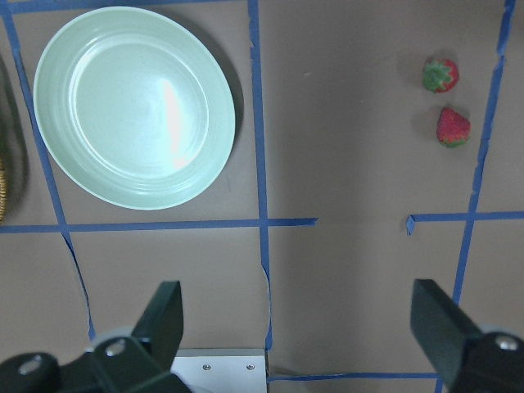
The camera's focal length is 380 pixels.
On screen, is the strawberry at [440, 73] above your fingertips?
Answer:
Yes.
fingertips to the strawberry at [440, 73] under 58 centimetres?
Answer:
Yes.
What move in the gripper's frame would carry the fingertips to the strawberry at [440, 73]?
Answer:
Right: 14.2 centimetres, up: 10.8 centimetres and forward: 22.3 centimetres.
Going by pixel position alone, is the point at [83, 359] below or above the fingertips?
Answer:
Below.
